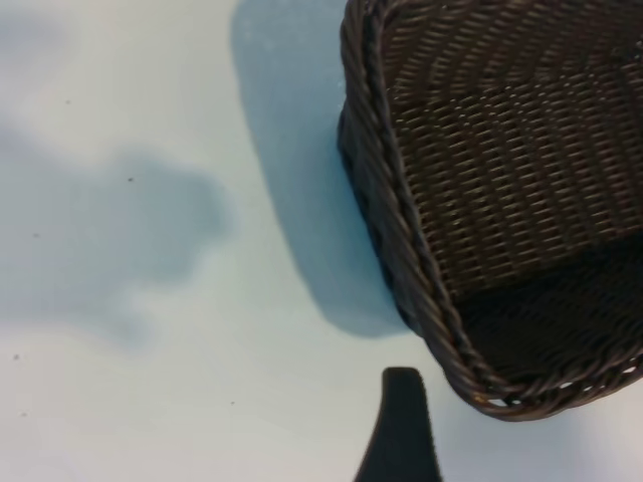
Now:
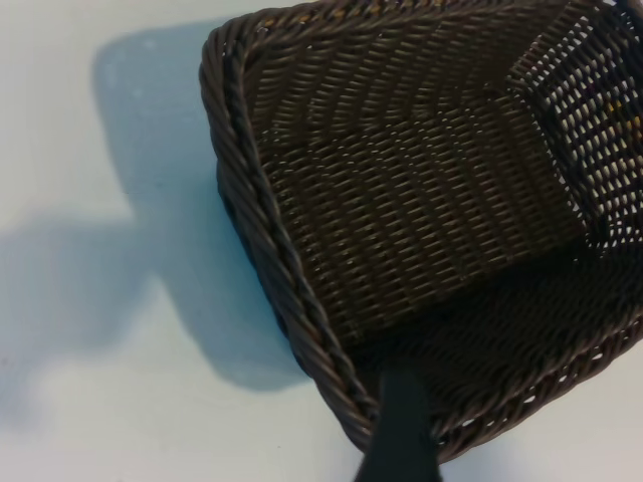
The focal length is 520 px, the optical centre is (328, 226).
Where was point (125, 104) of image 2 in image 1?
[255, 56]
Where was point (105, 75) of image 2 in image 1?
[239, 27]
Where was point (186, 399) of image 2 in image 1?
[297, 334]
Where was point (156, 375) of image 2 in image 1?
[272, 309]
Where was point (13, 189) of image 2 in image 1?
[158, 132]
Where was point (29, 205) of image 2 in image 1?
[171, 147]
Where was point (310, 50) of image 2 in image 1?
[444, 10]
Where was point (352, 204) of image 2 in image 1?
[463, 166]
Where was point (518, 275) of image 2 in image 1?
[629, 250]
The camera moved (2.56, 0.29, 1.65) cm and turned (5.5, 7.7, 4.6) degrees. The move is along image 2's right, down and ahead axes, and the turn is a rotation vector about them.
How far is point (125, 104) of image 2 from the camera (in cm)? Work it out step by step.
In image 1: (255, 56)
Lens distortion: small
Without the rotation = (255, 56) rotated by (-5.5, -7.7, -4.6) degrees = (173, 115)
Disparity in x = 173 - 125 = 48 px
Pixels from centre = 173 - 328 = -155 px
Depth = (focal length × move right - pixels from centre × move ahead) / disparity = (520 × 2.56 - (-155) × 1.65) / 48 = (1331.2 - (-255.75)) / 48 = 1586.95 / 48 = 33.1 cm
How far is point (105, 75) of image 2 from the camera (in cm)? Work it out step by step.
In image 1: (239, 27)
Lens distortion: small
Without the rotation = (239, 27) rotated by (-5.5, -7.7, -4.6) degrees = (155, 87)
Disparity in x = 155 - 105 = 50 px
Pixels from centre = 155 - 328 = -173 px
Depth = (focal length × move right - pixels from centre × move ahead) / disparity = (520 × 2.56 - (-173) × 1.65) / 50 = (1331.2 - (-285.45)) / 50 = 1616.65 / 50 = 32.3 cm
